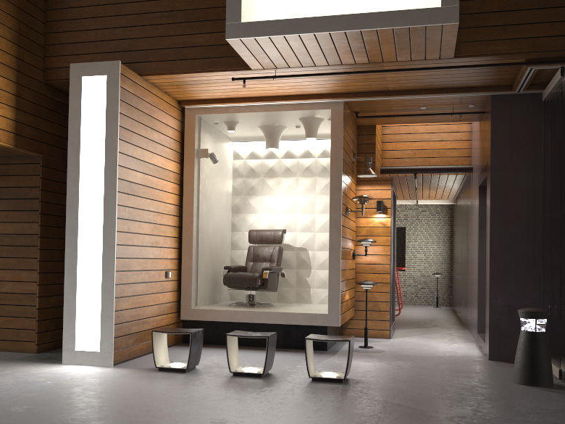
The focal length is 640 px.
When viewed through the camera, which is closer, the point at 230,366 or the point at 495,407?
the point at 495,407

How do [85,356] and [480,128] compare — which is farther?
[480,128]

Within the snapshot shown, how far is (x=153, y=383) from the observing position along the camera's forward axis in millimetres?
5488

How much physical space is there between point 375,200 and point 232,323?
9.27ft

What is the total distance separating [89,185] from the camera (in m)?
6.48

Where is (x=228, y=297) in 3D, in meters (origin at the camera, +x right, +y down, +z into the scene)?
(-0.81, 1.28, 9.54)

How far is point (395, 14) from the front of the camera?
5504 millimetres

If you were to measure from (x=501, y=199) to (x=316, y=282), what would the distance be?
9.87 ft

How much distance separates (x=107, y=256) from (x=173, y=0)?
112 inches

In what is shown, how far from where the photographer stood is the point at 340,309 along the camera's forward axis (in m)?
7.59

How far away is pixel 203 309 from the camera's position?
795 centimetres

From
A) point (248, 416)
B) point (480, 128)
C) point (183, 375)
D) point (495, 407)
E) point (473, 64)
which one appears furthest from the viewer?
point (480, 128)

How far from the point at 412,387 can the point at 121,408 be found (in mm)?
2551

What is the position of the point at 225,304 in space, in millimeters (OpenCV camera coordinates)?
(-797, 1290, 8919)

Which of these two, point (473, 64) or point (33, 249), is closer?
point (473, 64)

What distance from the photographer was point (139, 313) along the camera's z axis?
22.7ft

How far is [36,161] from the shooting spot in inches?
283

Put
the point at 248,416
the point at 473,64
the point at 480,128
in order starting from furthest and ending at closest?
the point at 480,128 > the point at 473,64 > the point at 248,416

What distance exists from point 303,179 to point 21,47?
429cm

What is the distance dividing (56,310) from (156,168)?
2051 millimetres

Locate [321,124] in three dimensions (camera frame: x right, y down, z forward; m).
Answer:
(0.51, -1.17, 8.66)

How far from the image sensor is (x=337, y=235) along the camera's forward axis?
7.67 meters

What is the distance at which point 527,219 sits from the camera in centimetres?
737
